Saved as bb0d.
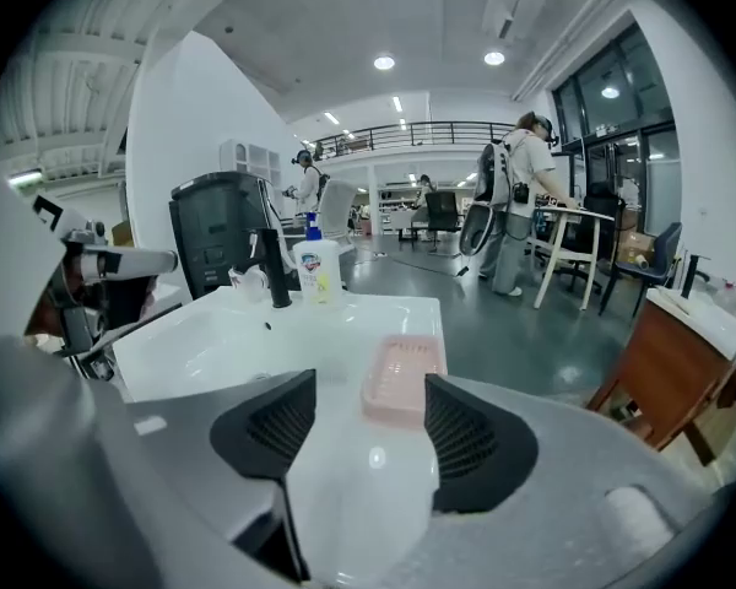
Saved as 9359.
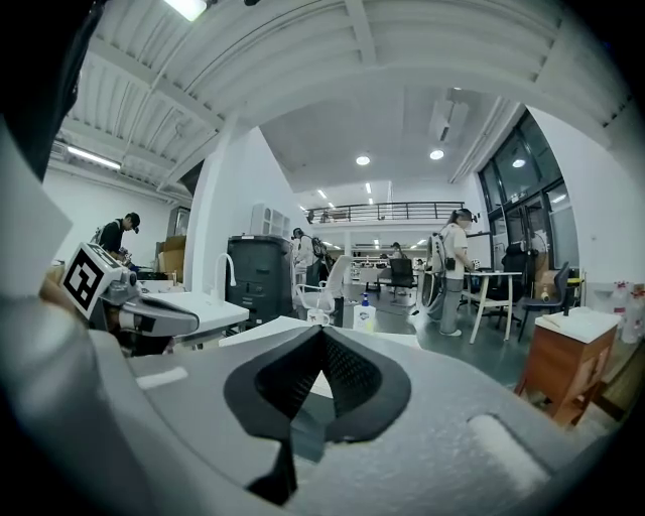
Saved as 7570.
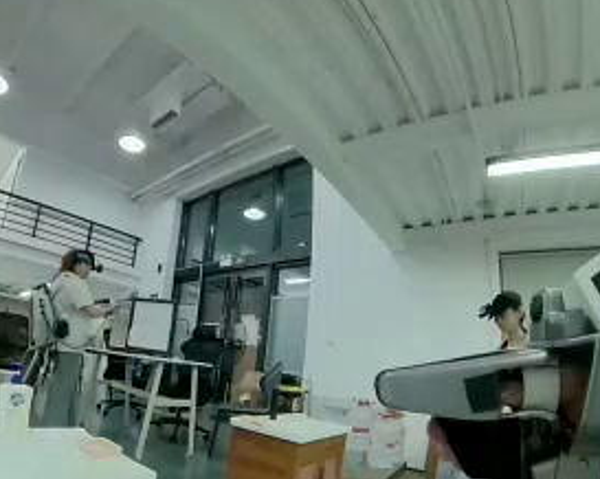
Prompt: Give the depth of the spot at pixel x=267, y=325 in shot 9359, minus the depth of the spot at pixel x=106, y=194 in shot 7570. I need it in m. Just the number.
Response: -5.933

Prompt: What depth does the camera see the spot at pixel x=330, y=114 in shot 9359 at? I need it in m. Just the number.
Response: 3.704

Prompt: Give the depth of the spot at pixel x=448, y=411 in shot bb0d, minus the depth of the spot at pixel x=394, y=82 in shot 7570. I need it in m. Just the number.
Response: -2.216

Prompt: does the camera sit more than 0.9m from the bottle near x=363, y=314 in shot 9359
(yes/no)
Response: no

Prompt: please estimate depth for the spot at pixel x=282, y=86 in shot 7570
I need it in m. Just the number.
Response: 2.146

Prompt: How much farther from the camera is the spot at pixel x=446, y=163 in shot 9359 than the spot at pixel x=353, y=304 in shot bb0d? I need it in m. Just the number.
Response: 4.059

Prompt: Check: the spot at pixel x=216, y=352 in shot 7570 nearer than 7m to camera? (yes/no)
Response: yes

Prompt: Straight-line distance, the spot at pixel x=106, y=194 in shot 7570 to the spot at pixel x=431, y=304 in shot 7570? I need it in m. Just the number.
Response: 6.511

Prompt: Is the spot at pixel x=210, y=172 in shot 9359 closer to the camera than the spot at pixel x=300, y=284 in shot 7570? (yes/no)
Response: yes

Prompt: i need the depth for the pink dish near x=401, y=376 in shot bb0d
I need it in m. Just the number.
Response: 0.198

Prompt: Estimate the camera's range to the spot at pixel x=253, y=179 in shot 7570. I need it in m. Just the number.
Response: 6.589

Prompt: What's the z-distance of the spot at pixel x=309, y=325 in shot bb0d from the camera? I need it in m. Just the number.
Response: 0.335

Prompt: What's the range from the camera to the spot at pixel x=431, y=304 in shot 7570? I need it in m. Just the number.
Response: 4.012

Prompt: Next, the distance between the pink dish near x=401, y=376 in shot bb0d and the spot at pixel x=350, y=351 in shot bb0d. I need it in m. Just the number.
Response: 0.091

